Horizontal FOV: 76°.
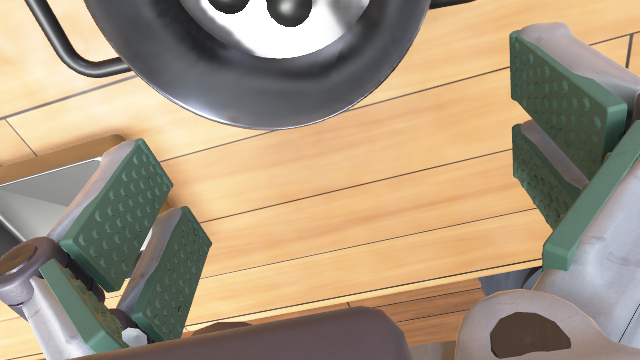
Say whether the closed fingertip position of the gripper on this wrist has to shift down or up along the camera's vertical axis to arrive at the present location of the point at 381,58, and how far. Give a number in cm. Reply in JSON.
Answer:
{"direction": "up", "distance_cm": 6.4}

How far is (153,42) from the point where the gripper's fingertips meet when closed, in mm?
175

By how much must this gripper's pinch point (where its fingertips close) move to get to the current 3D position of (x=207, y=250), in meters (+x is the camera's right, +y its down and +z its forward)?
(-0.047, 0.035, 0.019)

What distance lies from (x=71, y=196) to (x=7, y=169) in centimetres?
5.6

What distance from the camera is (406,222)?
0.424 m

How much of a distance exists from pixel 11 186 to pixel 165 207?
0.148 m

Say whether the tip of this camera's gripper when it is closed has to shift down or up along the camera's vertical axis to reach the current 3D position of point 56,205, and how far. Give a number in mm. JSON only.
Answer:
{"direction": "down", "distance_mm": 33}

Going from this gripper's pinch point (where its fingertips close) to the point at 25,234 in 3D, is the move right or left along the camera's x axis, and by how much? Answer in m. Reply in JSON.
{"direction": "left", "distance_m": 0.314}

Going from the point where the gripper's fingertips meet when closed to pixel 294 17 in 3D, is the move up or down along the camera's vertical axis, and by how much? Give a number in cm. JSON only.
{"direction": "up", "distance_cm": 10.3}

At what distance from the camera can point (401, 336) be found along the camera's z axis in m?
0.029

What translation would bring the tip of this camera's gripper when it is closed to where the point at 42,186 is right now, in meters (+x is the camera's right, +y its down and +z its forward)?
(-0.270, 0.014, 0.257)

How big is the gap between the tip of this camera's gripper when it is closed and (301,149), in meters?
0.236

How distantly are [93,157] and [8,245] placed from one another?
0.186m

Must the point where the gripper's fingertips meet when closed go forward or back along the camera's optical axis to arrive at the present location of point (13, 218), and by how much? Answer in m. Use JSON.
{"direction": "forward", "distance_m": 0.282}

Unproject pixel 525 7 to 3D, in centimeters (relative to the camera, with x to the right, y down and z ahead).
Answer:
(14.9, -12.5, 29.7)

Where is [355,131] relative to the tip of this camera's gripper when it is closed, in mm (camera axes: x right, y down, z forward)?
(26, -35, 223)

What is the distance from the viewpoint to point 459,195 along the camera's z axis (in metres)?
0.402

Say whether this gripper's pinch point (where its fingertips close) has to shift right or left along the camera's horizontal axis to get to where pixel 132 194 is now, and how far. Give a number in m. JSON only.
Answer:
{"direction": "left", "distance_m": 0.060}

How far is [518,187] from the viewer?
0.396 meters

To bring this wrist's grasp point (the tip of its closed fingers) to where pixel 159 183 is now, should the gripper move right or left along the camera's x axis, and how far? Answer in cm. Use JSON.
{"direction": "left", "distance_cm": 5.7}
